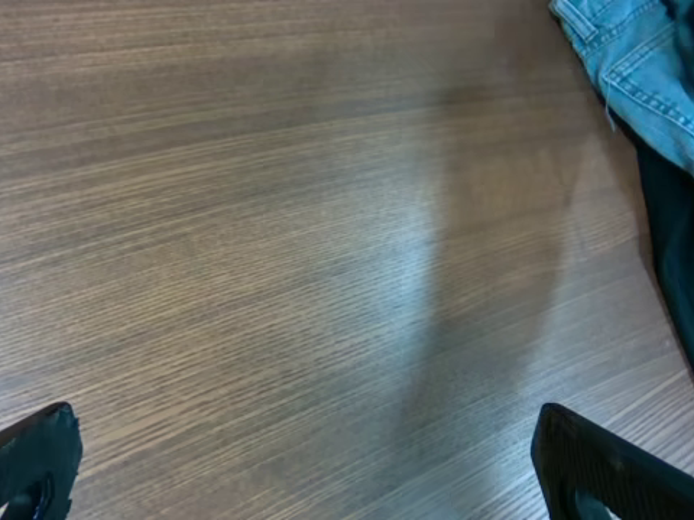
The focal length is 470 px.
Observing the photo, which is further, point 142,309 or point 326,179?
point 326,179

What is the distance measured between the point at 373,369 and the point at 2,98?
256mm

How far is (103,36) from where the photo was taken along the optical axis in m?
0.261

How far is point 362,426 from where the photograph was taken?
0.922ft

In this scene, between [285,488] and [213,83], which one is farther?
[213,83]

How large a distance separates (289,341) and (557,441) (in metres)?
0.197

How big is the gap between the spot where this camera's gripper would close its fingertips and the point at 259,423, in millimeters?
174

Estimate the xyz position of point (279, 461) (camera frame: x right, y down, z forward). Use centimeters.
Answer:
(-3.7, 11.1, 25.6)

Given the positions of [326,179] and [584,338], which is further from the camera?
[584,338]

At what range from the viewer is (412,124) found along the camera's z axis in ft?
1.140

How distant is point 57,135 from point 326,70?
17.6cm

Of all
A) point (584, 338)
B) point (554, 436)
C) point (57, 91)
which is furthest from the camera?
point (584, 338)

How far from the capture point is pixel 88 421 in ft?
0.718

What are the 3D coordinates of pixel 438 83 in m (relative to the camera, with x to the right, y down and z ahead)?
(0.070, -0.136, 0.367)

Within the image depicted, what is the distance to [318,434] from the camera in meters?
0.268

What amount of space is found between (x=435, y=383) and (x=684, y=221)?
11.82 inches

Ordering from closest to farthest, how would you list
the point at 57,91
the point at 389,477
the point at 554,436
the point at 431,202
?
the point at 554,436, the point at 57,91, the point at 389,477, the point at 431,202

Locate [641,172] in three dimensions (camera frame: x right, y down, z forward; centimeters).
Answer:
(27.2, -8.1, 45.4)

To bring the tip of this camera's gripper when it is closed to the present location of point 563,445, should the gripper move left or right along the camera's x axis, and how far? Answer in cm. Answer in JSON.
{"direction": "right", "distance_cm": 4.7}

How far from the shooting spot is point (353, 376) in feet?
0.937

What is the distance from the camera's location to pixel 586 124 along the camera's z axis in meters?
0.436

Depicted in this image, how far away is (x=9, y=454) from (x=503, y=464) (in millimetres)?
314

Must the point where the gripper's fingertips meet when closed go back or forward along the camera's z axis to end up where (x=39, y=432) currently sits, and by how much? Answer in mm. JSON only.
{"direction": "back", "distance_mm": 17}

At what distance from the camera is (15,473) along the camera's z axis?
0.071 m

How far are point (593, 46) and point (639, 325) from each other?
0.249 metres

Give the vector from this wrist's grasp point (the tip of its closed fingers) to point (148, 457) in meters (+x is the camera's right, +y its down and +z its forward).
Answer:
(-0.092, 0.065, 0.133)

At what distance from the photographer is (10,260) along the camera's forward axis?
0.218m
